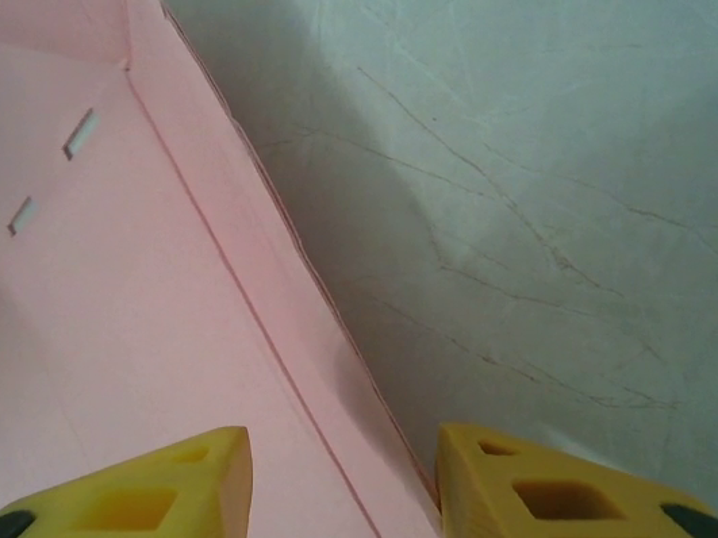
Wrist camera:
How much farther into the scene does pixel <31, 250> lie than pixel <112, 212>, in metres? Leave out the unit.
0.024

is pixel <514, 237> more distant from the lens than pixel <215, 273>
Nope

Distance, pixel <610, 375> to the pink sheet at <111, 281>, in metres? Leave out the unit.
0.133

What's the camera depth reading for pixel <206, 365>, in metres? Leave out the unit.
0.142

